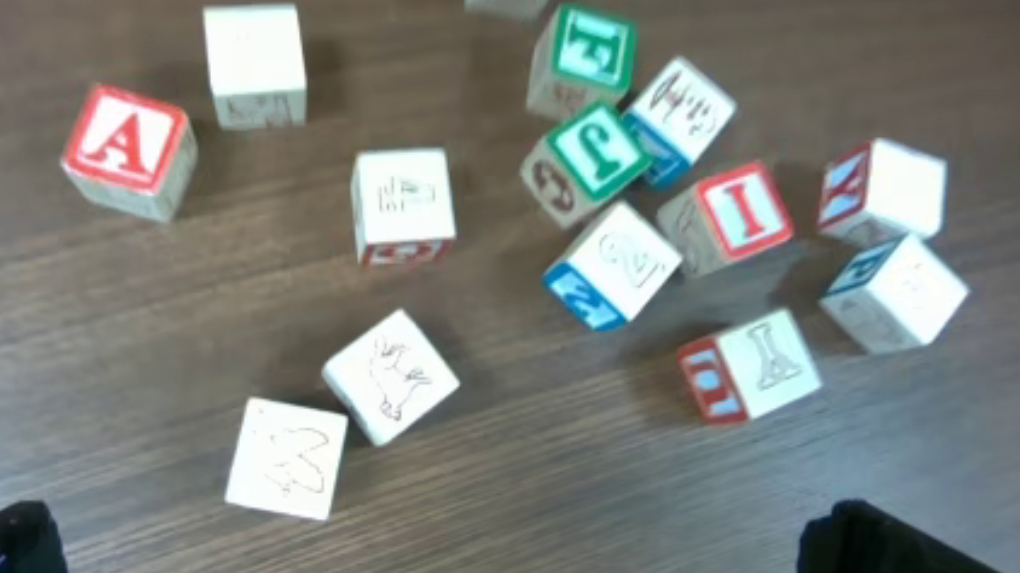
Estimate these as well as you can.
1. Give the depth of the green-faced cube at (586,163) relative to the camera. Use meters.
0.267 m.
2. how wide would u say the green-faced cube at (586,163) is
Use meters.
Probably around 0.039 m.
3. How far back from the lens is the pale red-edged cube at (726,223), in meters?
Close to 0.270 m.
